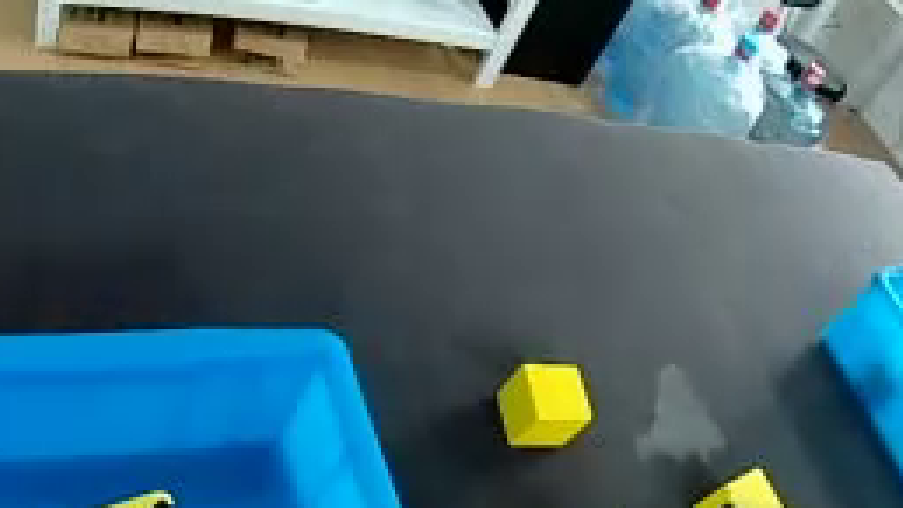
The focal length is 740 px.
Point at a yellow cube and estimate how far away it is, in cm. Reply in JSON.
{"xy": [544, 397], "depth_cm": 32.7}
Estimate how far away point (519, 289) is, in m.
0.411
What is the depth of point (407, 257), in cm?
39.3
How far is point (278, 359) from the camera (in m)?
0.242
